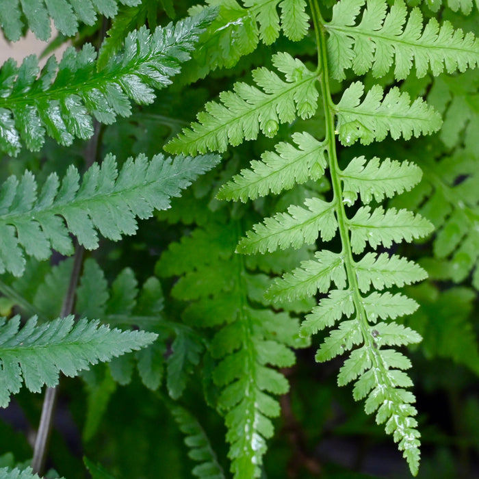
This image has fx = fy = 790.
Operator: Sanity check: how long is the fern leaflet at (252, 109) really, in inches? Number only.
Robot: 2.0
Operator: Grasp planning: width of the fern leaflet at (252, 109), in inches? Number only.
Robot: 0.8
Operator: depth from camera for the fern leaflet at (252, 109)
In inches, please. Number only.
Robot: 9.7
